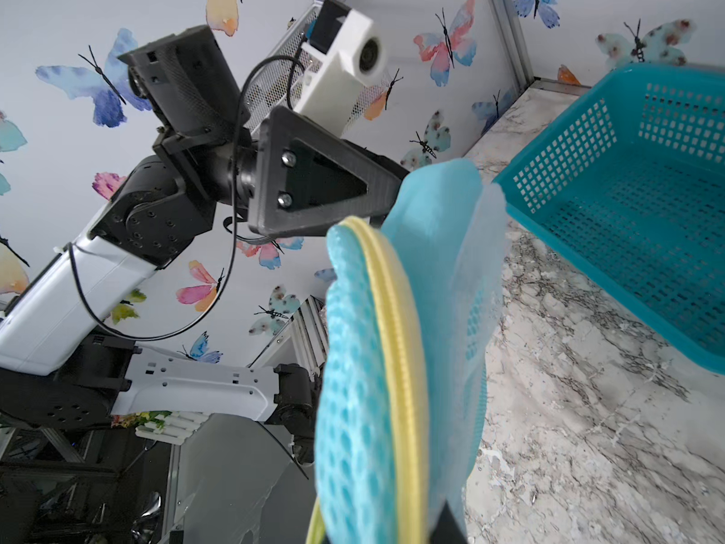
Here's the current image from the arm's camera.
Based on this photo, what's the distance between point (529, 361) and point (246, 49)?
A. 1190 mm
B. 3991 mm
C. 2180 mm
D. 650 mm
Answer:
D
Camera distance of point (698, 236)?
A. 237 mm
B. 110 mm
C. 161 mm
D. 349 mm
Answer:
D
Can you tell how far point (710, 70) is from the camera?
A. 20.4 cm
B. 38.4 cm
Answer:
B
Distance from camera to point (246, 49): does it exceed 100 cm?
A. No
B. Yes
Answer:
A
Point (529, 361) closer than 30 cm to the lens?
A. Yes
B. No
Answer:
B
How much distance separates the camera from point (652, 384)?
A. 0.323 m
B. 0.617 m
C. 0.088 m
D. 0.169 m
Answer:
A
